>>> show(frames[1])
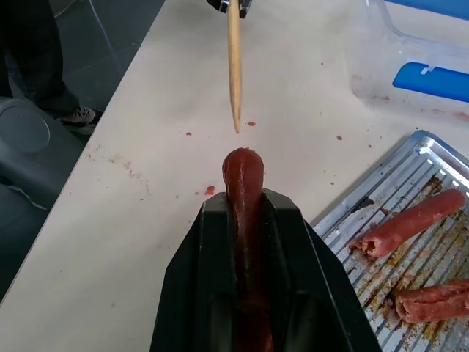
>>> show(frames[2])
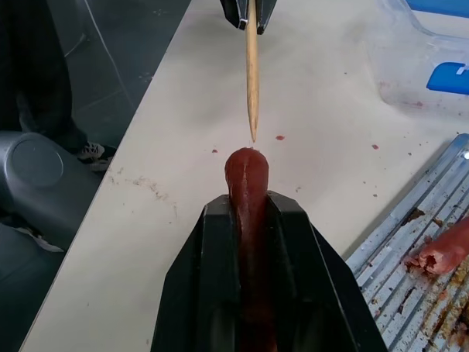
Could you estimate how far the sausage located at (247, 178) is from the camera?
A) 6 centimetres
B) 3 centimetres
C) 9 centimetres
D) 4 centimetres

C)

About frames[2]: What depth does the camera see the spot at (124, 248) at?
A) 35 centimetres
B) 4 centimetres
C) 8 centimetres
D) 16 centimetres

D)

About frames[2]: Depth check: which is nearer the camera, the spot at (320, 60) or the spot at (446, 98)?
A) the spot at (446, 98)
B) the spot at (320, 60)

A)

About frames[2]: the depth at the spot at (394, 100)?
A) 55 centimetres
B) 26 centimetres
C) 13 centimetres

B)

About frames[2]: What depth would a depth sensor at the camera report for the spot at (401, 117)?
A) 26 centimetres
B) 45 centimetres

A)

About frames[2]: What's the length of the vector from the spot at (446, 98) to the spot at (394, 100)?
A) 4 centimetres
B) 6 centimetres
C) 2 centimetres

A)

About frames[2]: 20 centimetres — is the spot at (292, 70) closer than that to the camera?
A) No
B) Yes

A)

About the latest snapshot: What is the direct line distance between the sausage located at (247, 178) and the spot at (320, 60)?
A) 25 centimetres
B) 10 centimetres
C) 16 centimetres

A)

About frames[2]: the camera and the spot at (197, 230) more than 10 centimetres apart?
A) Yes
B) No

B)

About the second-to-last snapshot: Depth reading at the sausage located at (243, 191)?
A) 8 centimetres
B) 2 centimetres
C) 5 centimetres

A)

